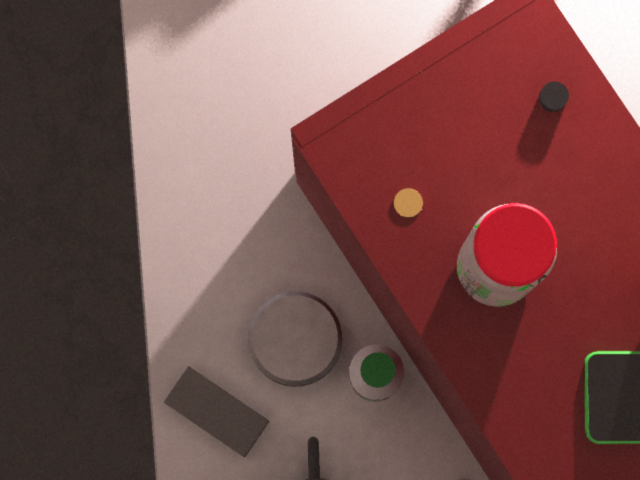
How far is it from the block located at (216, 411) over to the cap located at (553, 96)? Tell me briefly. About 42 centimeters.
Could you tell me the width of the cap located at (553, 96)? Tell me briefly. About 2 centimeters across.
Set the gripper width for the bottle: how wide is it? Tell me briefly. 5 centimeters
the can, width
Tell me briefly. That'd be about 8 centimeters.
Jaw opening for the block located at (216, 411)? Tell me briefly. Looks like 4 centimeters.
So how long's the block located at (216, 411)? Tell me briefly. Around 9 centimeters, longest side.
